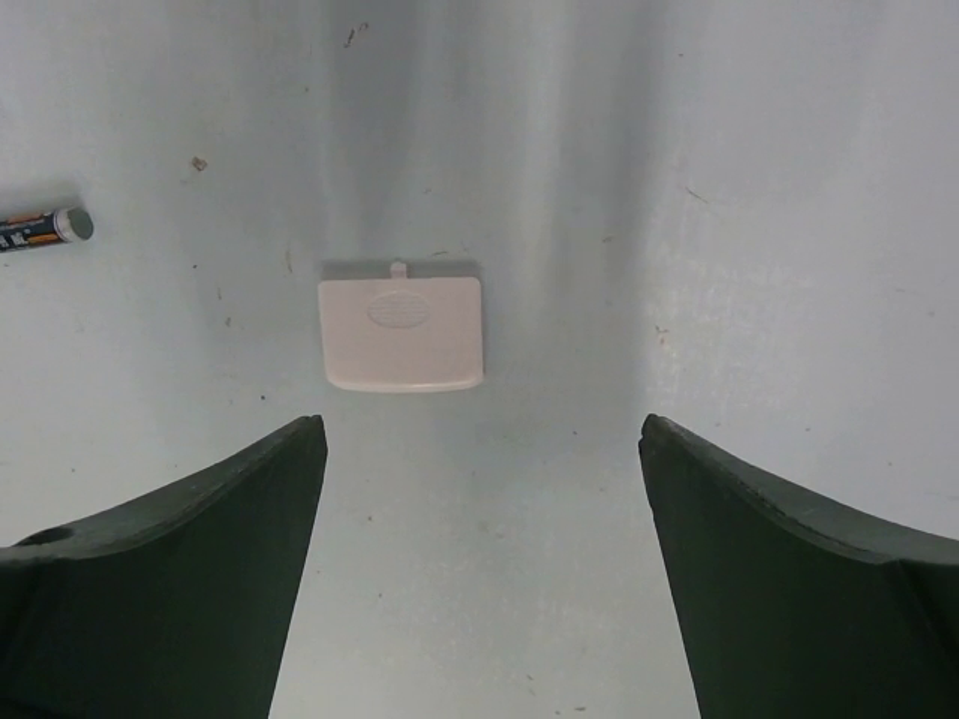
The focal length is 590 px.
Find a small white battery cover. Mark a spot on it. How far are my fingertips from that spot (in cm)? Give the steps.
Where the fingertips would meet: at (481, 430), depth ≈ 14.9 cm
Small white battery cover: at (403, 334), depth ≈ 18.1 cm
Ahead = object depth - fingertip depth = 18.1 - 14.9 = 3.2 cm
Right of the fingertips ≈ -2.4 cm
Down from the fingertips ≈ -2.6 cm
Distance = √(ahead² + right² + down²) = √(3.2² + (-2.4)² + (-2.6)²) = 4.8 cm
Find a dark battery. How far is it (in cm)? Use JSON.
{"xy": [39, 229], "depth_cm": 16.9}
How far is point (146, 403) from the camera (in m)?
0.196
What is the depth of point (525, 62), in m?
0.154
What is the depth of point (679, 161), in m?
0.159
